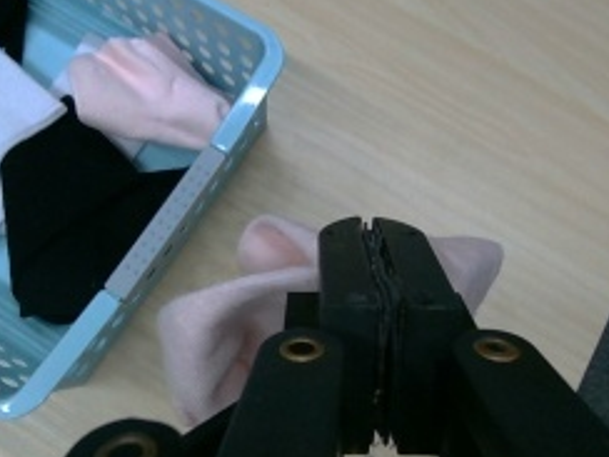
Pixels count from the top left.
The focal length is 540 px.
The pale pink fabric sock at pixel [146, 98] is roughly 8.1cm across.
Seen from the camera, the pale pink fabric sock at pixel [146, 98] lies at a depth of 29.7cm.
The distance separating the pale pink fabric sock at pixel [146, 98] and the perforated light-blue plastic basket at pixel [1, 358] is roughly 15.2cm.
